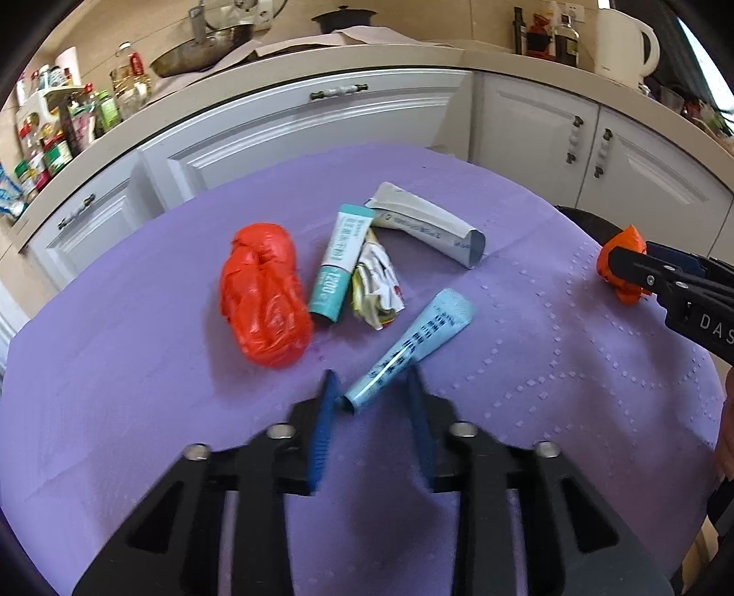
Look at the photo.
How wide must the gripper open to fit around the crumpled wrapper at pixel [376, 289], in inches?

Roughly 1.0 inches.

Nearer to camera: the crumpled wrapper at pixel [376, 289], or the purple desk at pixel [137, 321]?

The crumpled wrapper.

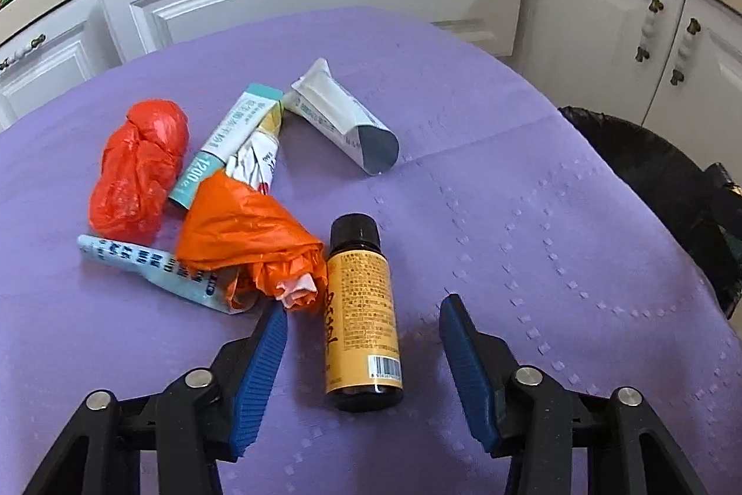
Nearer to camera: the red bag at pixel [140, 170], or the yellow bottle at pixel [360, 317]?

The yellow bottle.

